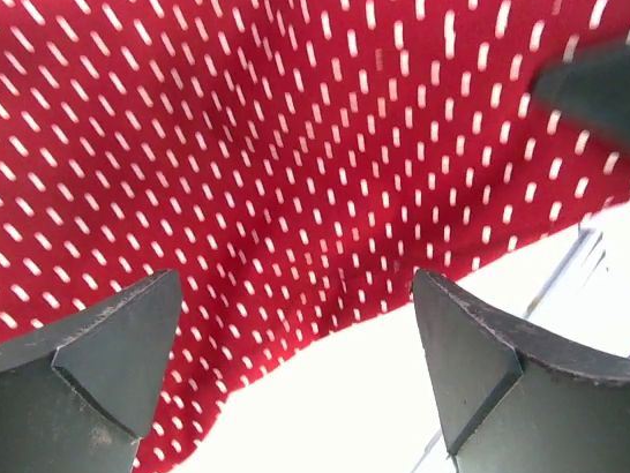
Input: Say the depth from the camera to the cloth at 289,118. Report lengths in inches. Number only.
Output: 9.1
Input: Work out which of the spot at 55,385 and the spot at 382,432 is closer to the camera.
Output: spot at 55,385
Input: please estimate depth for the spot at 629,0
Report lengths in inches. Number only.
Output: 5.8
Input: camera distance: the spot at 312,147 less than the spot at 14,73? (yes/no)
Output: no
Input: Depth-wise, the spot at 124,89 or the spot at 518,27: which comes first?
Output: spot at 518,27
